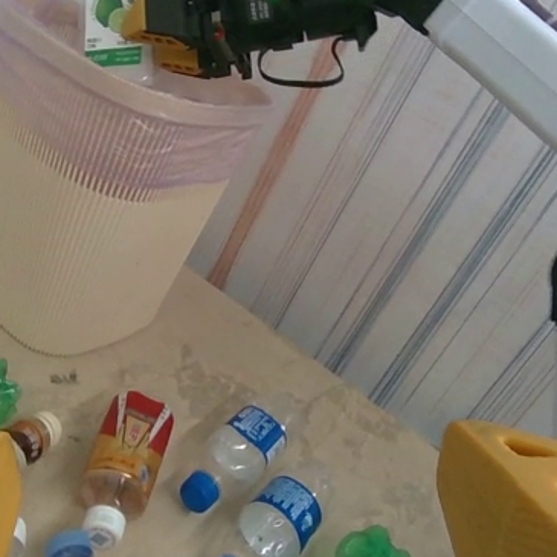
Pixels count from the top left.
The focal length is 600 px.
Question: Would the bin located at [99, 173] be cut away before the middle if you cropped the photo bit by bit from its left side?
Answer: Yes

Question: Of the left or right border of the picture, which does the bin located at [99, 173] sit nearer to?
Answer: Left

